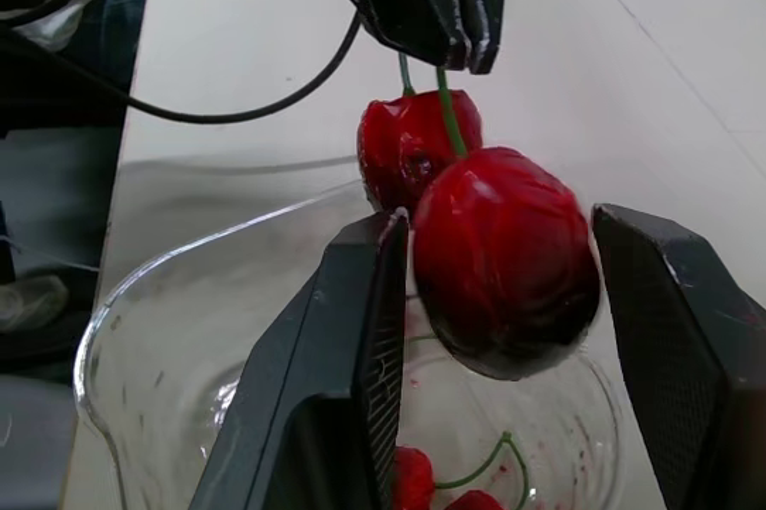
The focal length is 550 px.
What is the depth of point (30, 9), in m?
0.260
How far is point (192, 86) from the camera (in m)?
0.373
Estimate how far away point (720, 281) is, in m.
0.069
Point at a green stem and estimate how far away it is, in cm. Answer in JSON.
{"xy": [454, 132], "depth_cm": 10.7}
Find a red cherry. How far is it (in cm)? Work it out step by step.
Location: (506, 276)
Opposite edges: (463, 160), (547, 366)
Span in pixels = √((547 - 463)² + (366 - 160)²) = 222 px
True span ≈ 3.3 cm
Depth = focal length · true span / span in pixels = 550 · 3.3 / 222 = 8.2 cm
